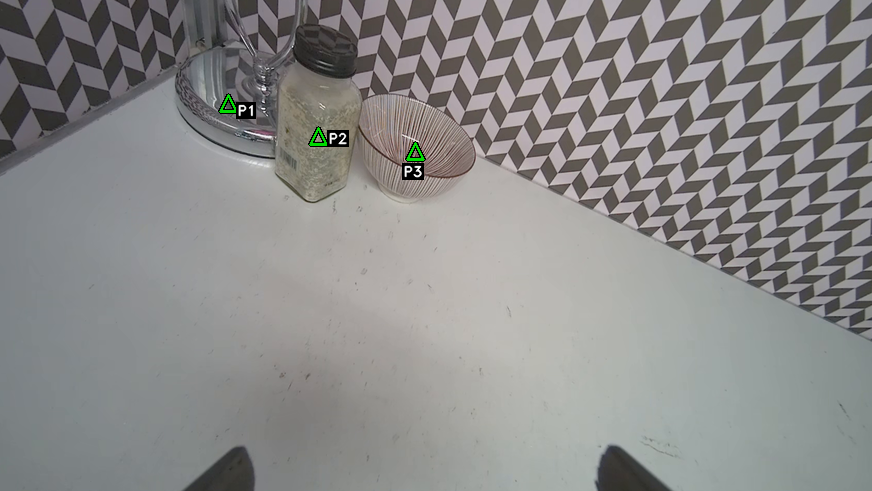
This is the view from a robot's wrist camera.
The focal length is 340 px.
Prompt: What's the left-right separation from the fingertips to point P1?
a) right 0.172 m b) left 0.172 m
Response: b) left 0.172 m

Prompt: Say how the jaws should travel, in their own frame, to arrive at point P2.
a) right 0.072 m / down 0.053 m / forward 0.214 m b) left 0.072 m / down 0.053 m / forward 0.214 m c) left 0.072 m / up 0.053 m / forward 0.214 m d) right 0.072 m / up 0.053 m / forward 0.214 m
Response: c) left 0.072 m / up 0.053 m / forward 0.214 m

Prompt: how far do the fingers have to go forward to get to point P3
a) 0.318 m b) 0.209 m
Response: a) 0.318 m

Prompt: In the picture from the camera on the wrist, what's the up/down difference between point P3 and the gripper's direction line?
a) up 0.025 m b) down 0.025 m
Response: a) up 0.025 m

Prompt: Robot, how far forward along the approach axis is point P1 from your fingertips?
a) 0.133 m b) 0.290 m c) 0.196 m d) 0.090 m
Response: b) 0.290 m

